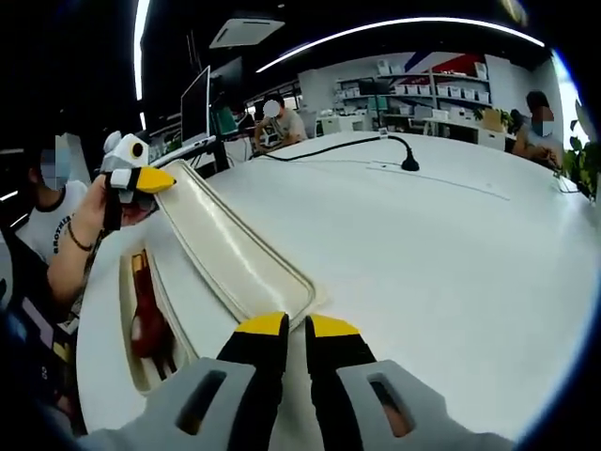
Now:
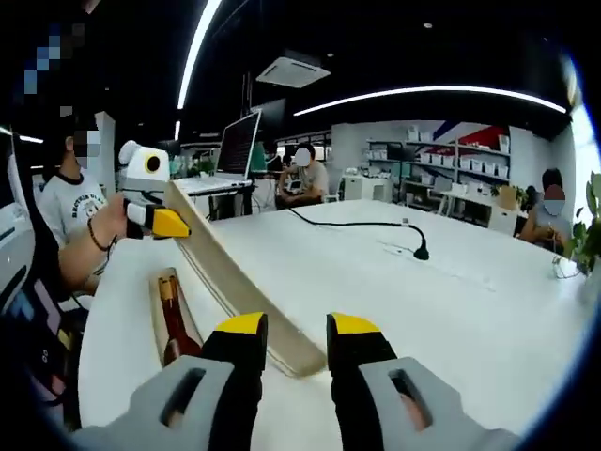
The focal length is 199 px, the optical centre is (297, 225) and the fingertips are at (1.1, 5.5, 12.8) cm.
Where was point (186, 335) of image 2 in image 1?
[154, 305]
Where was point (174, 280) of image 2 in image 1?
[146, 253]
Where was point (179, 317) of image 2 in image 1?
[150, 288]
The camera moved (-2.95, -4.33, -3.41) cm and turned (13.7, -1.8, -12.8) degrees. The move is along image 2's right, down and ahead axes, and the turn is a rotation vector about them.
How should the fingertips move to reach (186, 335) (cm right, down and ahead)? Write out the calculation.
Match in image 1: (154, 305)
Lens distortion: too large to triangulate
Estimated depth ≈ 15.0 cm
Right of the camera ≈ -10.9 cm
Down from the camera ≈ 10.8 cm
Offset = (right, down, depth) − fingertips = (-10.9, 10.8, 15.0) − (1.1, 5.5, 12.8) = (-12.0, 5.3, 2.2) cm
Would the fingertips close on that exact spot? no
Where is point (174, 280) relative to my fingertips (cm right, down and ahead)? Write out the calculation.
Match in image 1: (146, 253)
Lens distortion: too large to triangulate
Estimated depth ≈ 25.0 cm
Right of the camera ≈ -18.7 cm
Down from the camera ≈ 8.3 cm
Offset = (right, down, depth) − fingertips = (-18.7, 8.3, 25.0) − (1.1, 5.5, 12.8) = (-19.8, 2.8, 12.2) cm
Would the fingertips close on that exact spot? no
